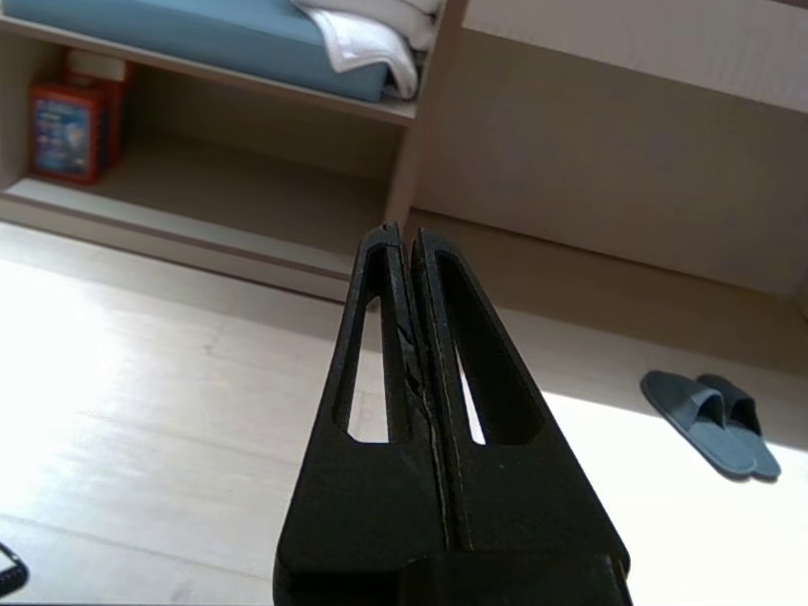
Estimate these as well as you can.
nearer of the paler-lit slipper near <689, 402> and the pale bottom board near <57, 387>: the pale bottom board
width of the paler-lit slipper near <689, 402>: 107 mm
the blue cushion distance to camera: 1120 mm
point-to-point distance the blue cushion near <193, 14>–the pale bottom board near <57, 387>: 667 mm
